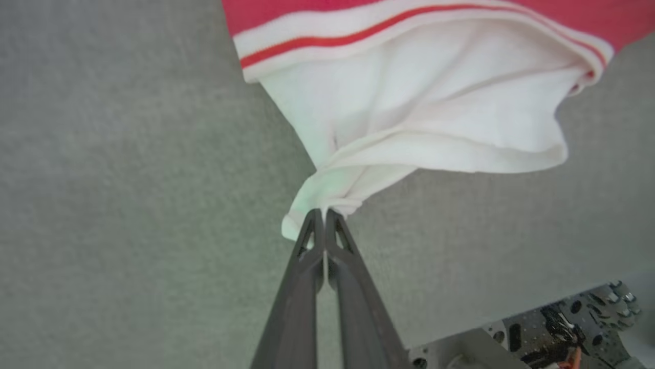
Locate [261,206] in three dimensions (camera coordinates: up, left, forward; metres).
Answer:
(-0.014, 0.030, 0.113)

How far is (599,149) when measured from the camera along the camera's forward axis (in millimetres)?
133

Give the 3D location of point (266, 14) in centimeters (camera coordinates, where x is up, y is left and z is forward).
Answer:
(6.0, 2.3, 9.3)

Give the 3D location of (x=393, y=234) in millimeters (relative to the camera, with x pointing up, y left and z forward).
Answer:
(-30, -33, 126)

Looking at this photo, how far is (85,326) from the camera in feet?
0.401

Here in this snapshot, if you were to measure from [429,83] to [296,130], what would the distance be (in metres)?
0.058

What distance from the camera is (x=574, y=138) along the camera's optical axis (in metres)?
0.130

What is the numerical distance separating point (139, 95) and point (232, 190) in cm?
5.3

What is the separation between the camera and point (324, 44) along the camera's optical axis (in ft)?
0.311

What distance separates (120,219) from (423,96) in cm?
14.2

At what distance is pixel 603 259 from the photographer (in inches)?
5.78

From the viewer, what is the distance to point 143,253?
114mm

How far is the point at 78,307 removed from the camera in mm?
119

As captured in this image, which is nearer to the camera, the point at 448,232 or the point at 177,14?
the point at 177,14

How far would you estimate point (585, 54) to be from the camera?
0.345ft

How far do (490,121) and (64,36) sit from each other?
181 millimetres

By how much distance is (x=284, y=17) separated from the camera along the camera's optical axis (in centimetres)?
9.2

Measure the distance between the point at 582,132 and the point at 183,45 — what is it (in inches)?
7.78

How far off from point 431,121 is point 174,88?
106 millimetres

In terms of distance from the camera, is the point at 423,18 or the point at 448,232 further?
the point at 448,232

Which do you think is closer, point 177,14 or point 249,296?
point 177,14
